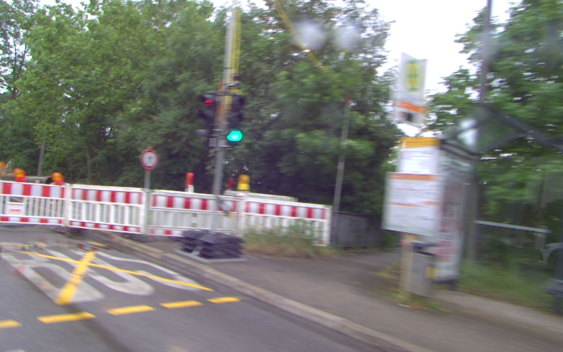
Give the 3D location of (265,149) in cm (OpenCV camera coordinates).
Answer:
(-53, -79, 1300)

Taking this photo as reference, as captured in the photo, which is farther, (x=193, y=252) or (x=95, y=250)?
(x=95, y=250)

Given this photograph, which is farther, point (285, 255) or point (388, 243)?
point (388, 243)

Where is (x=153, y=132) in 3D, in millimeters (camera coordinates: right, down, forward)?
(-4451, -1431, 13785)

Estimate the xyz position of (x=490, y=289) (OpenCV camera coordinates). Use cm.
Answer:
(379, 200, 774)

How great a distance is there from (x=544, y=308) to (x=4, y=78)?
112ft

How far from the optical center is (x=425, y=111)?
6.07 m

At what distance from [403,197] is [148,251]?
4.88 m

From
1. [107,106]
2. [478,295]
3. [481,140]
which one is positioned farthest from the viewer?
[107,106]

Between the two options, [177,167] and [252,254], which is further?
[177,167]

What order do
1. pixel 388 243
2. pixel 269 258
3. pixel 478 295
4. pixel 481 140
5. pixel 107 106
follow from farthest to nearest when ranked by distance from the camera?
pixel 107 106 > pixel 388 243 > pixel 481 140 > pixel 269 258 > pixel 478 295

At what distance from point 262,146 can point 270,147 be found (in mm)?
406

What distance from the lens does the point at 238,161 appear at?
11.0m

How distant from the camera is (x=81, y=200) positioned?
9.09 meters

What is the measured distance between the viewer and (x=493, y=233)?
1068 centimetres

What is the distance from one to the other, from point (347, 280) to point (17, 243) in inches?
244

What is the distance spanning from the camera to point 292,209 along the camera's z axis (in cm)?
991

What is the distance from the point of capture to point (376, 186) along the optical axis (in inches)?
513

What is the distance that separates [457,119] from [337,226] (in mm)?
3950

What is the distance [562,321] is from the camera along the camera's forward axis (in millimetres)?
6083

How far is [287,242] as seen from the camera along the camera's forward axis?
9.07 m

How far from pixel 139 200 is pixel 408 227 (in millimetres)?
5601

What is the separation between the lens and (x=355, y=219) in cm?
1149
